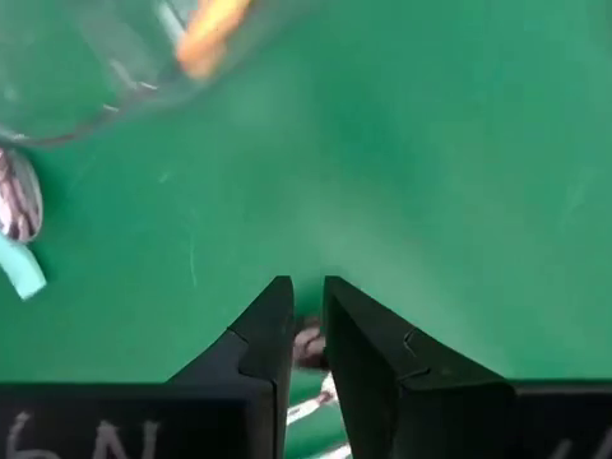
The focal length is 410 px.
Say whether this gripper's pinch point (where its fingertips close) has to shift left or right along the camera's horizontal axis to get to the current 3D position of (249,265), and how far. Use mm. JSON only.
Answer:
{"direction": "left", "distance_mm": 37}

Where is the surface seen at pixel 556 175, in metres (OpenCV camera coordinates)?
(0.128, -0.028, 0.221)

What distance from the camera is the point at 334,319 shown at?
9.5 centimetres

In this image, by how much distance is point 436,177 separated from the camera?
0.225 meters

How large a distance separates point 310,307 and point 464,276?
8.9cm

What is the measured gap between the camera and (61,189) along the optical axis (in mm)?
243

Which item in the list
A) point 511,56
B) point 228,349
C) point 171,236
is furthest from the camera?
point 171,236

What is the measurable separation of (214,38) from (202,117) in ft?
0.136

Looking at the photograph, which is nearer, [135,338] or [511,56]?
[511,56]

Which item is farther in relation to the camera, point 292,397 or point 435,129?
point 292,397

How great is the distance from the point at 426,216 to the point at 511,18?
103mm

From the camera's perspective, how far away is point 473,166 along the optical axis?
222 millimetres

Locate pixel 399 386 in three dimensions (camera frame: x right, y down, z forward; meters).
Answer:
(0.014, 0.023, 0.063)

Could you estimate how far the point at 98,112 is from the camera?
229 millimetres

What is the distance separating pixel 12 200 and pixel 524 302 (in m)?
0.297

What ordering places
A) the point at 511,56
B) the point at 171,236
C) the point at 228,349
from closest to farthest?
the point at 228,349
the point at 511,56
the point at 171,236

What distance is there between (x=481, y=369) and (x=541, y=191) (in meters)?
0.189

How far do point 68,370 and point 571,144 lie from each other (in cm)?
33.8

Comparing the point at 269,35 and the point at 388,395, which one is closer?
the point at 388,395

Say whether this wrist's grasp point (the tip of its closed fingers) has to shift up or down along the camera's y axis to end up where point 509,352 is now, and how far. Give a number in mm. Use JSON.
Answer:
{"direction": "down", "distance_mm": 54}

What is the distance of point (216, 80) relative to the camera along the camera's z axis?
0.722 ft

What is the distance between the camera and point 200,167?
9.18 inches

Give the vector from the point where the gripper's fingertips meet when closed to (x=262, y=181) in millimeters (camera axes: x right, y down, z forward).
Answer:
(-28, -45, 123)

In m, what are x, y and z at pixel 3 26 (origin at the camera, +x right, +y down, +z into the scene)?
(-0.171, -0.115, 0.219)

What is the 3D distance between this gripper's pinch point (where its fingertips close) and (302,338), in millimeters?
146

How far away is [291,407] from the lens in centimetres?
26.8

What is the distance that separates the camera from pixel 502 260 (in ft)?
0.769
